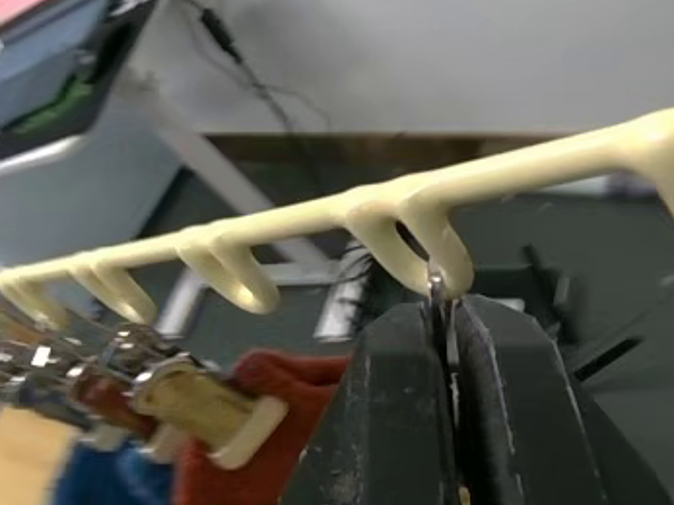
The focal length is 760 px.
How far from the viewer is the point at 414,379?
0.251 feet

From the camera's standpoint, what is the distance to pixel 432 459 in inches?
2.63

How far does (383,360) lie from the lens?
0.264 ft

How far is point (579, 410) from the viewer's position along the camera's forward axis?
72mm

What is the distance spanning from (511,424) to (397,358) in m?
0.015

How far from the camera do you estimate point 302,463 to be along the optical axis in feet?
0.239

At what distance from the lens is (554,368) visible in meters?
0.077

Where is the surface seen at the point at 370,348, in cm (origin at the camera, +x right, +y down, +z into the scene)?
(0.4, 1.1, 8.3)

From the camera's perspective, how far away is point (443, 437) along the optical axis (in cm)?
7.0

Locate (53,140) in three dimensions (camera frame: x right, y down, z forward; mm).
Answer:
(-369, -146, 1012)

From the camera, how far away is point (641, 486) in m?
0.065

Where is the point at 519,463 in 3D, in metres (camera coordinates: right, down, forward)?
(0.016, 0.019, 0.066)

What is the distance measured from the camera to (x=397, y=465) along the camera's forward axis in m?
0.066

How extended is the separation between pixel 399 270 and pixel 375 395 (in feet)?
0.101
